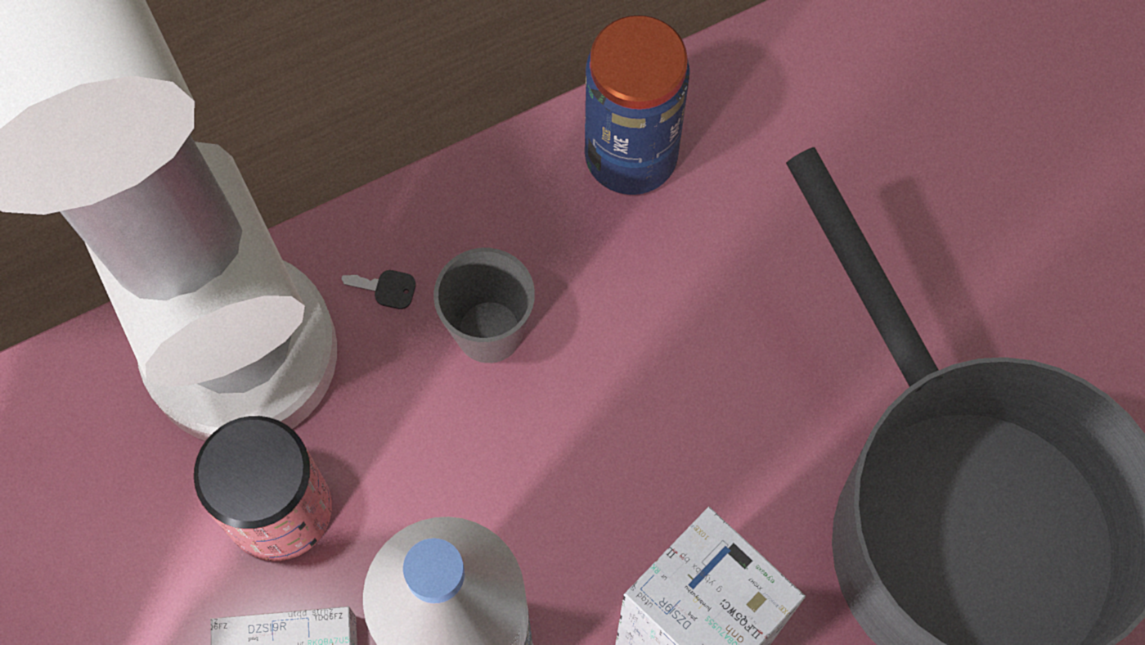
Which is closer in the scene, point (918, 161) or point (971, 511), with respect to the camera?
point (971, 511)

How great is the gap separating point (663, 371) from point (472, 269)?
0.156m

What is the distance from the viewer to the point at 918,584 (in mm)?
1143

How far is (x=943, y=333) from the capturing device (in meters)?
1.207

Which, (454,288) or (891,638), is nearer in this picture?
(891,638)

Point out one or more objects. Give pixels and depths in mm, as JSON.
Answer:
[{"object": "key", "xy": [387, 287], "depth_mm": 1215}, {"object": "pot", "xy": [982, 488], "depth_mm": 1165}]

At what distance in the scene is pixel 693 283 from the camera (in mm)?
1220

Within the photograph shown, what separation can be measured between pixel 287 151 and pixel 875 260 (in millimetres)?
1038

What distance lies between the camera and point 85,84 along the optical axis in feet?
2.323

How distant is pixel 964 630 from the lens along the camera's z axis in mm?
1132

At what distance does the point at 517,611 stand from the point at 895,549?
35.3cm

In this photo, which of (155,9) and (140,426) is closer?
(140,426)

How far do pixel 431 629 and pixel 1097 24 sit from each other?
74.7cm

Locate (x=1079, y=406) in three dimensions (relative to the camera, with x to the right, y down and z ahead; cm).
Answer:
(33.3, 5.5, 110.3)

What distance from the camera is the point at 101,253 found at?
0.919 metres

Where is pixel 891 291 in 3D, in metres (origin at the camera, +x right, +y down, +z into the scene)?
(0.207, -0.020, 1.086)

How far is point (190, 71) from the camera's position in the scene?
2002 mm

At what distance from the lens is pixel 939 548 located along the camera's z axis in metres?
1.151
